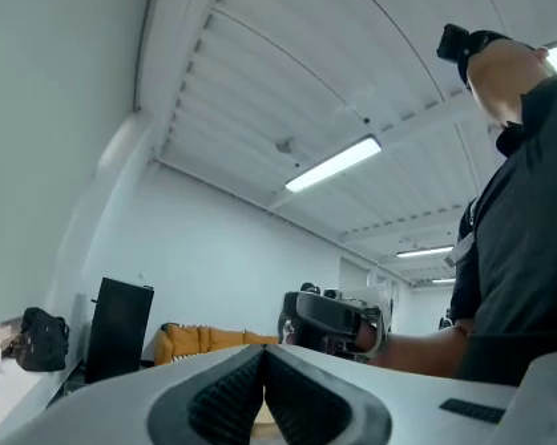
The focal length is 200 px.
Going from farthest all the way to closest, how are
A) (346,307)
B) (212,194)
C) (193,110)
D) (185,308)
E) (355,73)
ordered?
(212,194) → (185,308) → (193,110) → (355,73) → (346,307)

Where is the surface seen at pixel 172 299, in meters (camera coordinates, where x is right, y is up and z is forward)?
(-1.328, -0.951, 2.185)

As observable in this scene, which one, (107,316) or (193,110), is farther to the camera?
(193,110)

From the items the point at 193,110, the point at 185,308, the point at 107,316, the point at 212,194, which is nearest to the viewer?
the point at 107,316

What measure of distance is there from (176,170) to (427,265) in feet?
19.791

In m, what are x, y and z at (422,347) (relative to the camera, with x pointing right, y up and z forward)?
(0.190, -0.155, 0.203)

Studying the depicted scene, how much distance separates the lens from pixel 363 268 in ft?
16.111

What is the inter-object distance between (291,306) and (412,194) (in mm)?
3154

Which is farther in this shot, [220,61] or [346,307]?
[220,61]

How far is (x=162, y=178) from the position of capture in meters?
2.534

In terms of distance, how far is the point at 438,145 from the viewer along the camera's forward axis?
179.1 cm

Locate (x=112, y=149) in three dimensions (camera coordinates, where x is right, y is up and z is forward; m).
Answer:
(-1.395, 0.669, 1.367)

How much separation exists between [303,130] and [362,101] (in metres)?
0.655

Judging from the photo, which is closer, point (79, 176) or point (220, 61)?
point (79, 176)

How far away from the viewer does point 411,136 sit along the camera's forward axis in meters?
1.622

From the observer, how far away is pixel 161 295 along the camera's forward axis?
2125 mm

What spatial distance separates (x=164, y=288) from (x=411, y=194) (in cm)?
357.0

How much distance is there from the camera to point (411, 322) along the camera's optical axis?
16.355 feet

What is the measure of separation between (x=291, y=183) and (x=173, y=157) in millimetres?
1693

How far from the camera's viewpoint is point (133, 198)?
2224 millimetres

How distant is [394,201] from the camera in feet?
9.425

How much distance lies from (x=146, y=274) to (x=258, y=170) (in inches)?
79.59

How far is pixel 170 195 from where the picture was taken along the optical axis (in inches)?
100.10
